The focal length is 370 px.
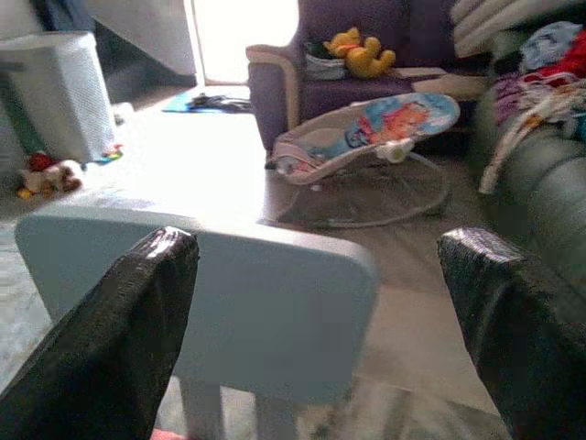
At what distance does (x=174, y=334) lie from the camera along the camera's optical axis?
8.5 cm

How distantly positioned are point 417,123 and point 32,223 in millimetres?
1231

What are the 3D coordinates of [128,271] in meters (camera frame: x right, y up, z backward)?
(-0.032, -0.010, -0.071)

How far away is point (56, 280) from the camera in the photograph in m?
0.38

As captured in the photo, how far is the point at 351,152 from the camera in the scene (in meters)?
1.20

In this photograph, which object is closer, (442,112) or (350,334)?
(350,334)

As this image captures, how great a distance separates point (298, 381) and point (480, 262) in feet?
1.05

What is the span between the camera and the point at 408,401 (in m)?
0.85

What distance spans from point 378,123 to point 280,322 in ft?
4.10

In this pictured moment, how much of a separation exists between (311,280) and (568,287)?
24.0 centimetres

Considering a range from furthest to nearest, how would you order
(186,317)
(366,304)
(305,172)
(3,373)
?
(305,172) → (3,373) → (366,304) → (186,317)

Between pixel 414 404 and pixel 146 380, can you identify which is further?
pixel 414 404

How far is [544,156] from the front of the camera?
0.90 meters

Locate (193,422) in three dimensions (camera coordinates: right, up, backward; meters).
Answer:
(-0.122, -0.244, -0.446)

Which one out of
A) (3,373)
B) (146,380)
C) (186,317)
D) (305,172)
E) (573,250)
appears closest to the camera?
(146,380)

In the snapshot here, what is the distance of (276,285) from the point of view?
0.31m

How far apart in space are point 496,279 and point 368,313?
0.776 feet

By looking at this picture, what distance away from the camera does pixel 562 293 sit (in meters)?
0.07

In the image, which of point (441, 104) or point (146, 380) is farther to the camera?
point (441, 104)

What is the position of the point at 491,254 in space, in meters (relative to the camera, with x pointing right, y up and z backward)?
(0.042, -0.007, -0.079)

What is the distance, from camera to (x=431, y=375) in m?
0.89

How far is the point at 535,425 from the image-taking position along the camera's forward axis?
0.228ft

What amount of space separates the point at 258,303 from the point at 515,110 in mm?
1067
